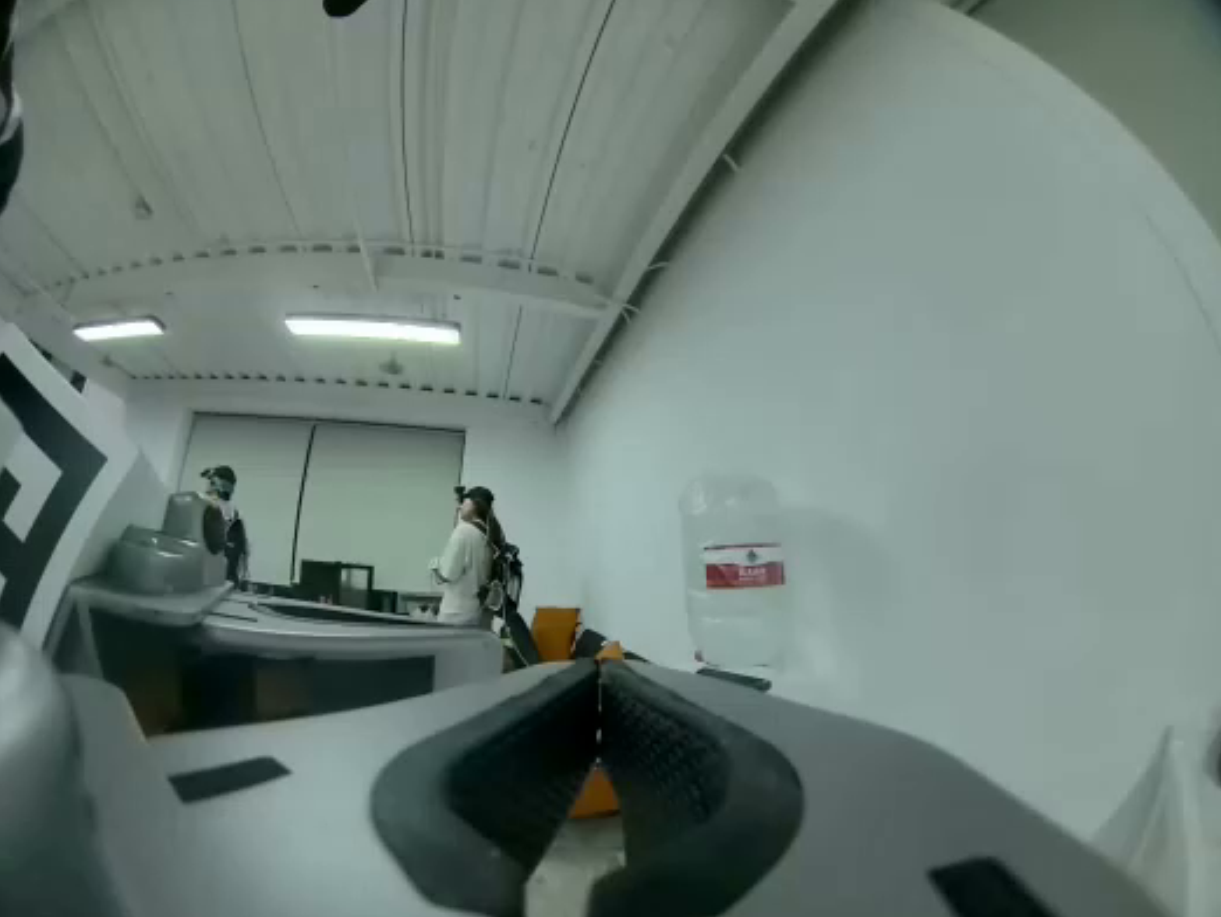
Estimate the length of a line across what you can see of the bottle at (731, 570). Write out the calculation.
Actual size ≈ 23.6 cm
Edges: (687, 574), (785, 567)
Size in the image = sqrt((785 - 687)^2 + (574 - 567)^2) = 98 px
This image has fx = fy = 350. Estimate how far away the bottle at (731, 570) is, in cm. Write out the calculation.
Distance = focal length * actual size / size in the image = 350 * 23.6 / 98 = 84.3 cm
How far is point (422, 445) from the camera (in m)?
3.472
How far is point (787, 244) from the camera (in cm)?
93.9
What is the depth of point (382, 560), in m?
3.128
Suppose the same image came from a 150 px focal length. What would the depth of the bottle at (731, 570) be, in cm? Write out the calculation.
Distance = focal length * actual size / size in the image = 150 * 23.6 / 98 = 36.1 cm
